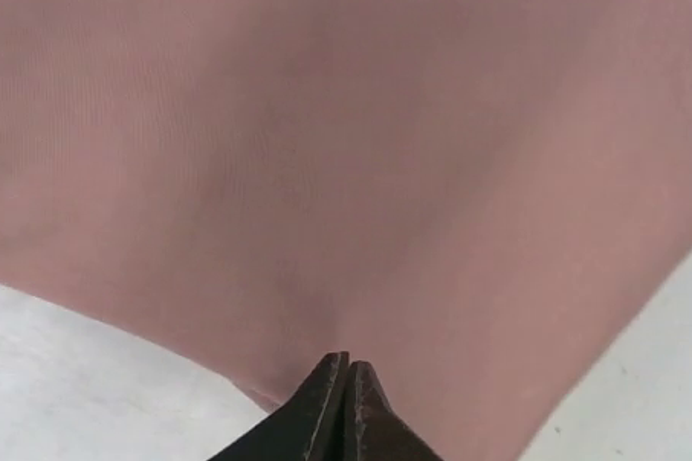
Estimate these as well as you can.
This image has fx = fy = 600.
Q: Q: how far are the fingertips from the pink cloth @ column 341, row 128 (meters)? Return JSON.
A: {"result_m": 0.068}
